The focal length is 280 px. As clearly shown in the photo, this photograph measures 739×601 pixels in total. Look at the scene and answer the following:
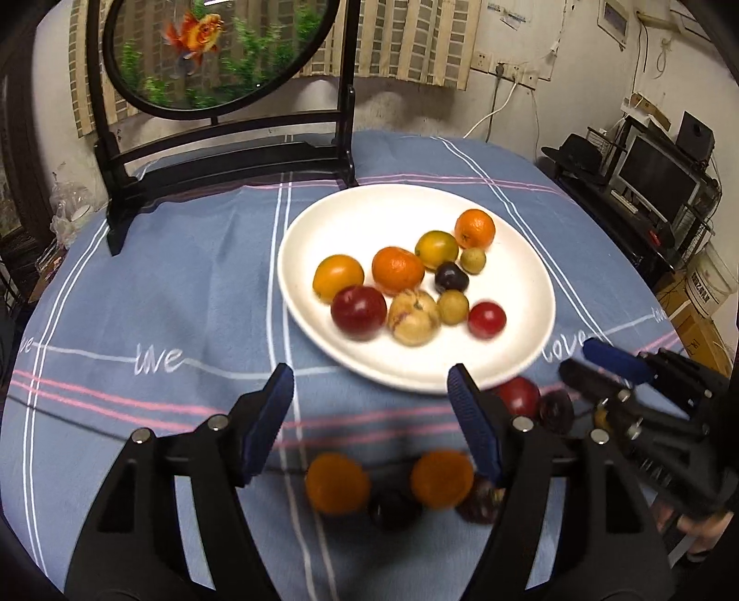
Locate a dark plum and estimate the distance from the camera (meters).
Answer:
[557, 408], 0.155 meters

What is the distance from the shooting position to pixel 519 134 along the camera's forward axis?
0.98 meters

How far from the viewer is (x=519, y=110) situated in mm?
894

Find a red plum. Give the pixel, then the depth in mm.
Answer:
[519,395], 162 mm

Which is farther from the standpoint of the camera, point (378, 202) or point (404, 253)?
point (378, 202)

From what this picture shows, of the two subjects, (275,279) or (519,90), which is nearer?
(275,279)

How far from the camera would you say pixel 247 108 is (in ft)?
2.50

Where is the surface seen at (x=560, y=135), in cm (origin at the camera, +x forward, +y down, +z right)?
(98.2, -76.6, 93.1)

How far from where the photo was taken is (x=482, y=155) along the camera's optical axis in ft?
1.58

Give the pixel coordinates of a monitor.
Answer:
(655, 180)

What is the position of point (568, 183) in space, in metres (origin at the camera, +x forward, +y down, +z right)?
(0.925, -0.469, 0.851)

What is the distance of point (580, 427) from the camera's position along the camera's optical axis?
0.17 metres

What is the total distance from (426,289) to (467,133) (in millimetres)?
911

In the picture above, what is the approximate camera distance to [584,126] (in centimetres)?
94.3

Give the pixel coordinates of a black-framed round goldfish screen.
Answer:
(216, 50)

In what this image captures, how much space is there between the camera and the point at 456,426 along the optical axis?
179mm

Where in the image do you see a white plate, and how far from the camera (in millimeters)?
(530, 258), 266 millimeters

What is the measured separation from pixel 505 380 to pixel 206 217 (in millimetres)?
362

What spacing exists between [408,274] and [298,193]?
220mm

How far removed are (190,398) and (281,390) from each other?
11.4 cm

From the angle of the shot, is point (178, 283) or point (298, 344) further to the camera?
point (178, 283)

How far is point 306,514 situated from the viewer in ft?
0.42
